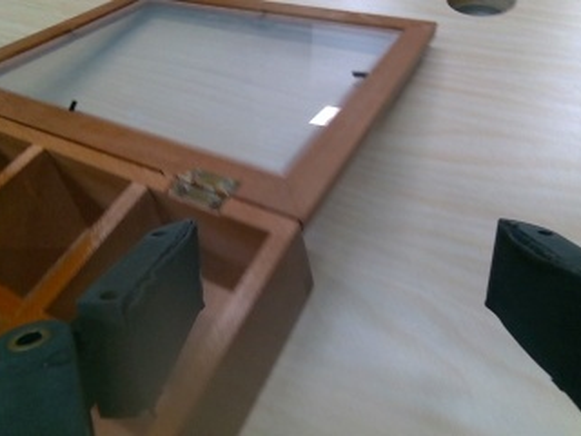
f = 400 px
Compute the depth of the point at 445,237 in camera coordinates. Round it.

around 18 cm

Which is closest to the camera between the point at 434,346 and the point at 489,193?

the point at 434,346

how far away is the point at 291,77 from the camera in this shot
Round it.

around 27 cm

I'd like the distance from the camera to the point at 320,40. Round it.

around 29 cm

